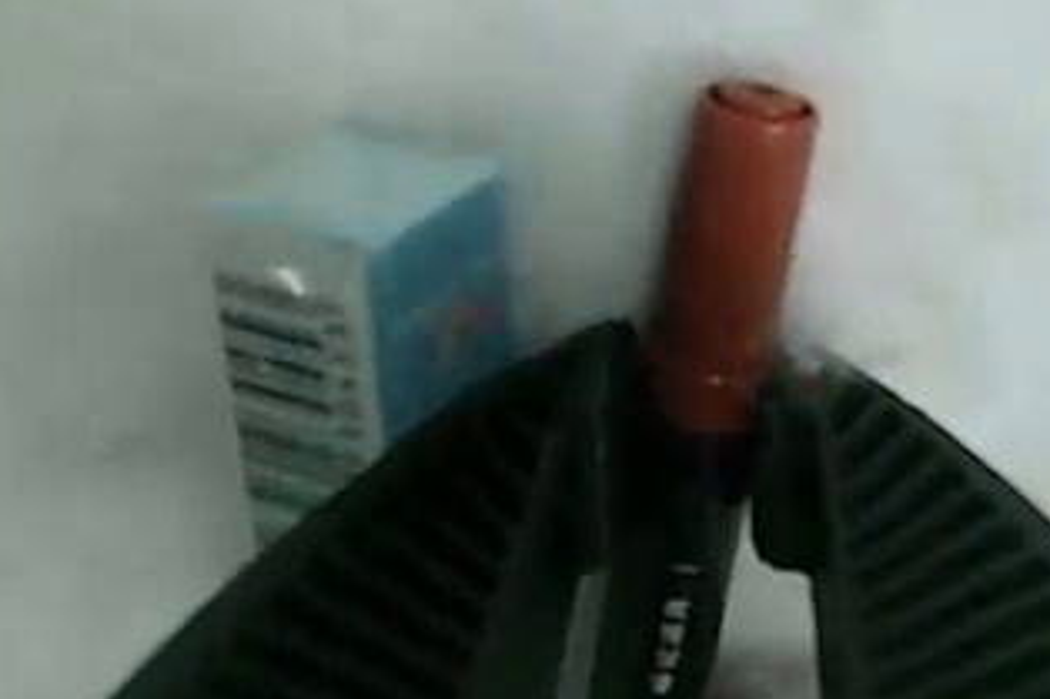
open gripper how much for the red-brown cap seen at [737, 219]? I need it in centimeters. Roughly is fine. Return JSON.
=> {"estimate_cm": 1}
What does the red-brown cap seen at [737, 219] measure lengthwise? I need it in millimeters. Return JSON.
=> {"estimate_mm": 32}
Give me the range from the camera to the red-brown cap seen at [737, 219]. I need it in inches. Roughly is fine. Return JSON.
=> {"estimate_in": 5}
